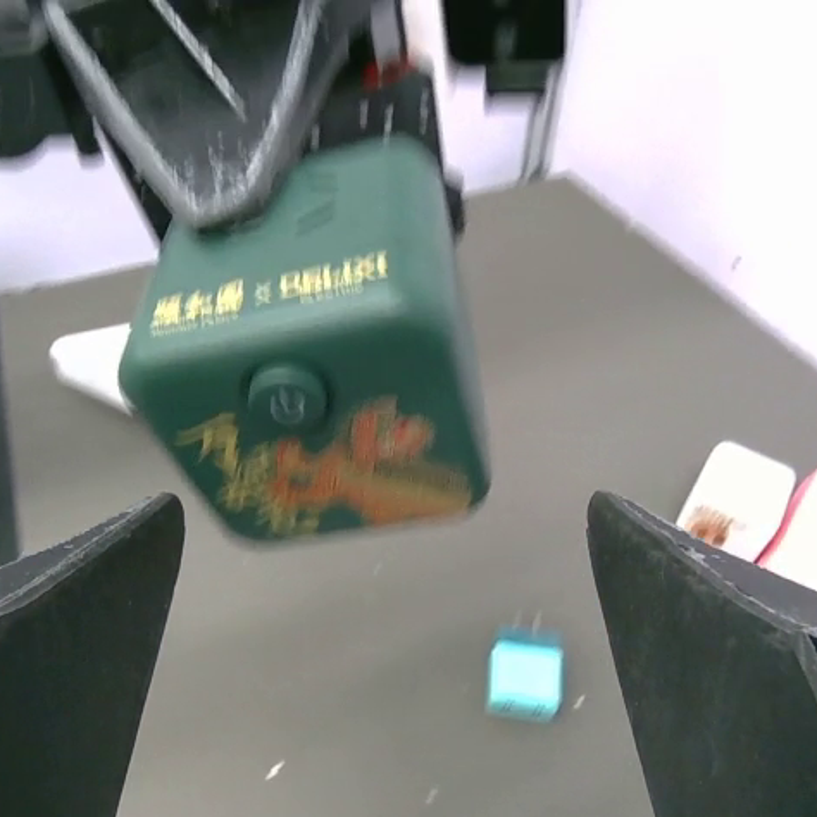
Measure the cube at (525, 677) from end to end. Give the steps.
Real size ~ 4.9 cm
Edges: (522, 718), (529, 634)
Size in the image = sqrt((529 - 522)**2 + (718 - 634)**2) = 84 px
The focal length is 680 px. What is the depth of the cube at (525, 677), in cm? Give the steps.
Distance from the camera = focal length * real size / size in the image = 680 * 4.9 / 84 = 39.7 cm
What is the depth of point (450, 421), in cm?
11.4
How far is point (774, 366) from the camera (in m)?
0.64
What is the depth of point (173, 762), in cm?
38.3
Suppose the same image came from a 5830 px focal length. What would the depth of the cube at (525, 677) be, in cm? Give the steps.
Distance from the camera = focal length * real size / size in the image = 5830 * 4.9 / 84 = 340.1 cm
